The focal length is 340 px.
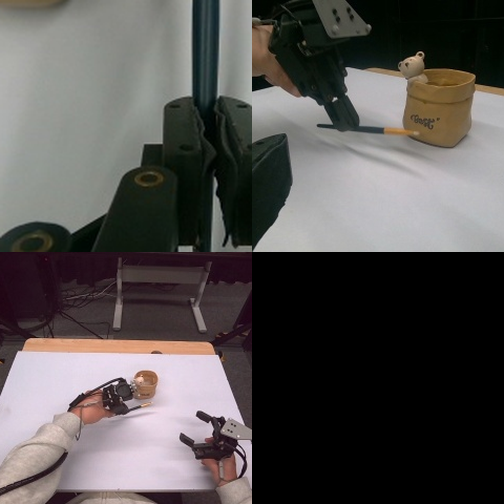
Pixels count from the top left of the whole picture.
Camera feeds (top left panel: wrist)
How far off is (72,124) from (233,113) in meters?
0.070

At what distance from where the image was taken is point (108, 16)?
0.451 ft

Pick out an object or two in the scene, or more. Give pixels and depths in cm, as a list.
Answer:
- pen (205, 47): 9.2 cm

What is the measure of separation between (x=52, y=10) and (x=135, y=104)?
0.164 feet

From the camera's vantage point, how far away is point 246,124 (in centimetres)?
8.4

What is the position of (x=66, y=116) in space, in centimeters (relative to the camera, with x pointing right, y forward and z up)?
(-2.3, 14.0, 0.4)

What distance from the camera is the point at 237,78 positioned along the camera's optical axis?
0.127m

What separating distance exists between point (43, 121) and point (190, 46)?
65 mm

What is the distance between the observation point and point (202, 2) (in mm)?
90

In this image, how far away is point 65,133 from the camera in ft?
0.458

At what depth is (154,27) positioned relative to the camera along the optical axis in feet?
0.439

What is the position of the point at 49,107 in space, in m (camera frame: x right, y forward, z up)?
(-0.030, 0.141, 0.007)

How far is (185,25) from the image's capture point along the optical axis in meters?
0.131

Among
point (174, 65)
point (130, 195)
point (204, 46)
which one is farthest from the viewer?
point (174, 65)

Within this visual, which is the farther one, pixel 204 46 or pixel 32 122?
pixel 32 122

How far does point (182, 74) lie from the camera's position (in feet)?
0.430

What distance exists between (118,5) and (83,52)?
23 mm

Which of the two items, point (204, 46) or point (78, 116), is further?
point (78, 116)
